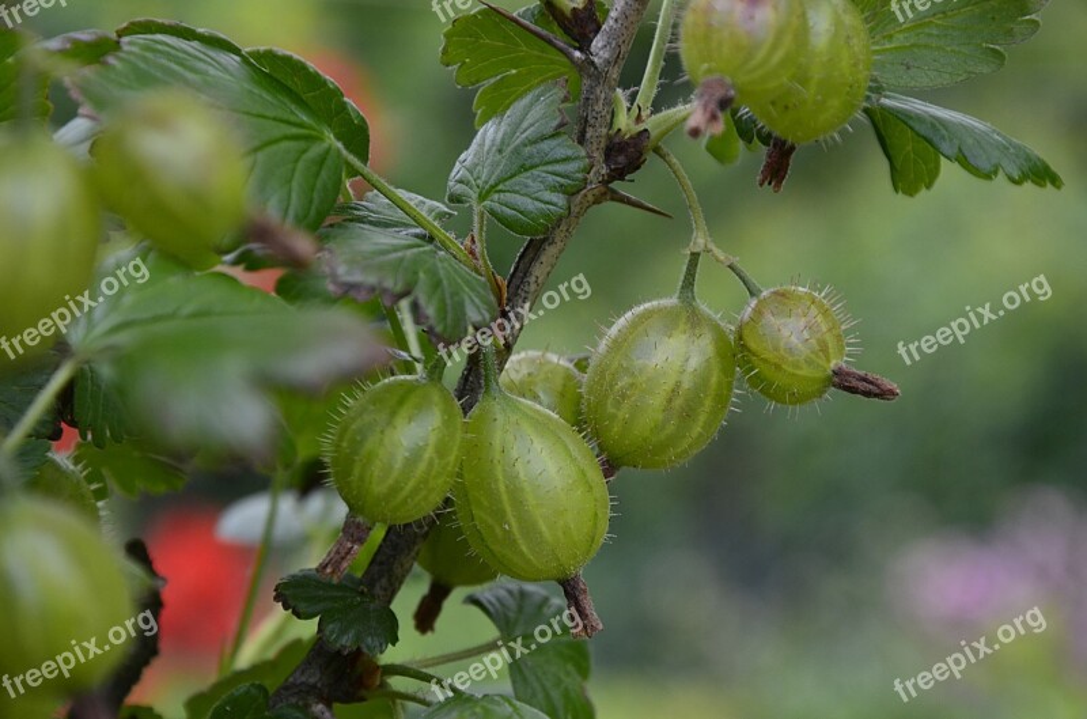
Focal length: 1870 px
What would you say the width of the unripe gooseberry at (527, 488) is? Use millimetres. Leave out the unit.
15

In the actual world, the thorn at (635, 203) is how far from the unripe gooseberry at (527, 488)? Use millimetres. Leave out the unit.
33

